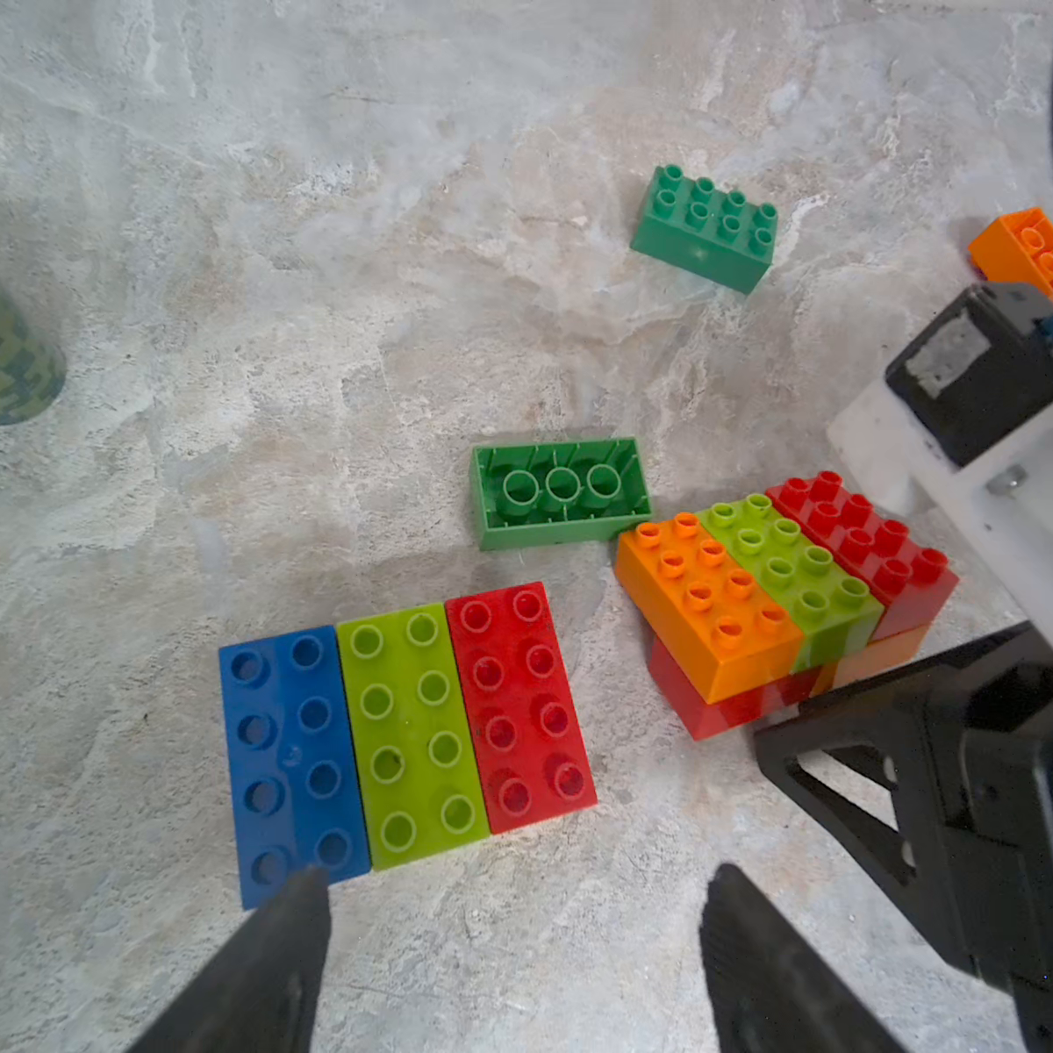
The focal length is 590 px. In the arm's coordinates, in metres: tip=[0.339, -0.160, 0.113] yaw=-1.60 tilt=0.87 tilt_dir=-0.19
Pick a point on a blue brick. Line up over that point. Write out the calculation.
Blue brick: at (290, 755)
Spot straight below the gripper: (474, 854)
Offset right in the picture ≈ -0.049 m
Offset up in the picture ≈ 0.023 m
Picture right, in the arm's axes = (cos(yaw), sin(yaw)) = (cos(-1.60), sin(-1.60)) = (-0.029, -1.000)
Picture up, in the arm's axes = (-sin(yaw), cos(yaw)) = (1.000, -0.029)
Move = offset right × picture right + offset up × picture up = -0.049 × (-0.029, -1.000) + 0.023 × (1.000, -0.029) = (0.024, 0.048) m
Goal = tip + move = (0.339, -0.160) + (0.024, 0.048) = (0.363, -0.112) m
Distance to move = √(0.024² + 0.048²) = 0.054 m
Lined up before moving (within 0.02 m)? 0.054 ≥ 0.02, so no
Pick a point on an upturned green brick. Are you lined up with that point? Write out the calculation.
Upturned green brick: at (559, 493)
Spot straight below the gripper: (474, 854)
Offset right in the picture ≈ 0.032 m
Offset up in the picture ≈ 0.111 m
Picture right, in the arm's axes = (cos(yaw), sin(yaw)) = (cos(-1.60), sin(-1.60)) = (-0.029, -1.000)
Picture up, in the arm's axes = (-sin(yaw), cos(yaw)) = (1.000, -0.029)
Move = offset right × picture right + offset up × picture up = 0.032 × (-0.029, -1.000) + 0.111 × (1.000, -0.029) = (0.110, -0.035) m
Goal = tip + move = (0.339, -0.160) + (0.110, -0.035) = (0.449, -0.195) m
Distance to move = √(0.110² + (-0.035)²) = 0.115 m
Lined up (within 0.02 m)? 0.115 ≥ 0.02, so no
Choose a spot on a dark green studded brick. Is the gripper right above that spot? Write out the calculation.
Dark green studded brick: at (705, 227)
Spot straight below the gripper: (474, 854)
Offset right in the picture ≈ 0.102 m
Offset up in the picture ≈ 0.238 m
Picture right, in the arm's axes = (cos(yaw), sin(yaw)) = (cos(-1.60), sin(-1.60)) = (-0.029, -1.000)
Picture up, in the arm's axes = (-sin(yaw), cos(yaw)) = (1.000, -0.029)
Move = offset right × picture right + offset up × picture up = 0.102 × (-0.029, -1.000) + 0.238 × (1.000, -0.029) = (0.235, -0.109) m
Goal = tip + move = (0.339, -0.160) + (0.235, -0.109) = (0.574, -0.269) m
Distance to move = √(0.235² + (-0.109)²) = 0.259 m
Lined up (within 0.02 m)? 0.259 ≥ 0.02, so no
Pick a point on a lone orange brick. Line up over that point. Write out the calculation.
Lone orange brick: at (1029, 249)
Spot straight below the gripper: (474, 854)
Offset right in the picture ≈ 0.277 m
Offset up in the picture ≈ 0.252 m
Picture right, in the arm's axes = (cos(yaw), sin(yaw)) = (cos(-1.60), sin(-1.60)) = (-0.029, -1.000)
Picture up, in the arm's axes = (-sin(yaw), cos(yaw)) = (1.000, -0.029)
Move = offset right × picture right + offset up × picture up = 0.277 × (-0.029, -1.000) + 0.252 × (1.000, -0.029) = (0.244, -0.284) m
Goal = tip + move = (0.339, -0.160) + (0.244, -0.284) = (0.583, -0.444) m
Distance to move = √(0.244² + (-0.284)²) = 0.374 m
Lined up before moving (within 0.02 m)? 0.374 ≥ 0.02, so no
